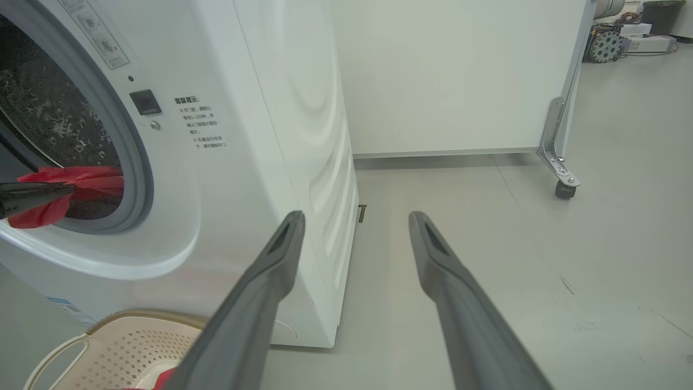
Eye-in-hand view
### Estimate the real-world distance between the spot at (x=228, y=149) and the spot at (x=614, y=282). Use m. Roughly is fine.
0.77m

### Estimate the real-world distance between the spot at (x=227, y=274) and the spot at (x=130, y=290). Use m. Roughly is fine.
0.21m

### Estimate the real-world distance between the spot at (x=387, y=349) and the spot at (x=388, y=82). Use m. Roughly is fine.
0.71m

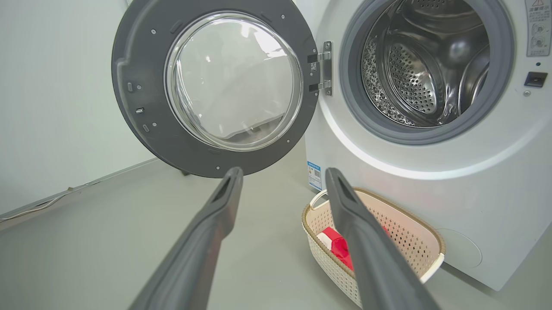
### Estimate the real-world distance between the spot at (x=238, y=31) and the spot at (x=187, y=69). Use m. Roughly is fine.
0.13m

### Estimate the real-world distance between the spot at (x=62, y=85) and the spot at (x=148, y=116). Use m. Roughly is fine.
0.89m

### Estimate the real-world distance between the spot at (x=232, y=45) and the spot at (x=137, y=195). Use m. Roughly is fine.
0.94m

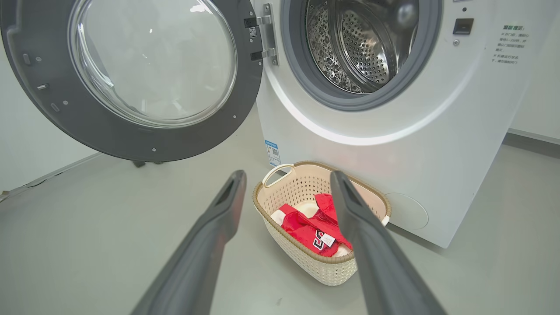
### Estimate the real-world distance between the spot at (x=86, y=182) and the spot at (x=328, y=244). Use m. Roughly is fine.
1.16m

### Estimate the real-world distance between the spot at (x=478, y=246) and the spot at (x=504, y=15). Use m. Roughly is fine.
0.52m

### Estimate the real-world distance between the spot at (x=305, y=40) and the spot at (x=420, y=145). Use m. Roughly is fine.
0.38m

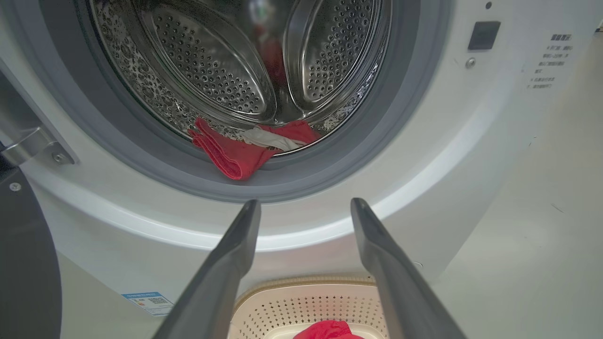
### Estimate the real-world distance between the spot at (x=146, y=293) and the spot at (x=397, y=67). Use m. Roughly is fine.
0.49m

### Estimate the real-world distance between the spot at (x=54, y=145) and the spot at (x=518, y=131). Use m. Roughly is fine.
0.48m

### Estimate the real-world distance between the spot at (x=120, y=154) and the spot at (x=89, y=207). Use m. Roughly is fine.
0.09m

